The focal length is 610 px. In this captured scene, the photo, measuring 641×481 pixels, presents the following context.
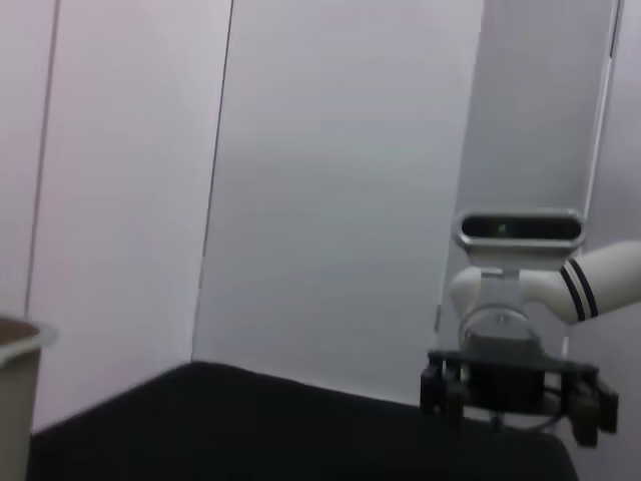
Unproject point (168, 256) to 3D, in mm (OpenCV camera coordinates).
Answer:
(-212, 19, 893)

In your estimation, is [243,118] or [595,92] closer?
[243,118]

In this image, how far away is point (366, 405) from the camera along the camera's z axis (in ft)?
2.870

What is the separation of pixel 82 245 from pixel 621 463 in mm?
1064

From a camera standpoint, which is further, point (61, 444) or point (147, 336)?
point (147, 336)

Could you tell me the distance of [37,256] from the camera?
0.646 meters

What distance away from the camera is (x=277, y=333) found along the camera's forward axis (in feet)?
3.172

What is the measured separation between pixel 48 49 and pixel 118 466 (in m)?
0.425

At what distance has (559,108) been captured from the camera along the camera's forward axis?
123.6 centimetres

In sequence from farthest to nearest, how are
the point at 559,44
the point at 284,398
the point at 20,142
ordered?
1. the point at 559,44
2. the point at 284,398
3. the point at 20,142

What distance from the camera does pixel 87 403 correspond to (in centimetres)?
75.5

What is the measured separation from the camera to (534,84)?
1.232 meters

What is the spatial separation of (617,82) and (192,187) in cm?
92.5

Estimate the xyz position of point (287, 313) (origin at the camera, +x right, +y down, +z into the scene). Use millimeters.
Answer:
(-41, 111, 963)

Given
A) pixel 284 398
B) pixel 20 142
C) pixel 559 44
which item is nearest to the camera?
pixel 20 142

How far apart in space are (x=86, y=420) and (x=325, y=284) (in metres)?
0.397

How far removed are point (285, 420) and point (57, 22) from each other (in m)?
0.528

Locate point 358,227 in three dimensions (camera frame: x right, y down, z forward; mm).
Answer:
(69, -24, 946)

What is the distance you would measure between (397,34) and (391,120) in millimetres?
132

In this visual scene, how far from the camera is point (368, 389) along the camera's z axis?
95.0 cm

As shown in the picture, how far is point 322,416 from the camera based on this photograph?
0.812 metres

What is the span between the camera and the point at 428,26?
93.7 centimetres

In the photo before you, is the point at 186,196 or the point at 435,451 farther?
the point at 186,196
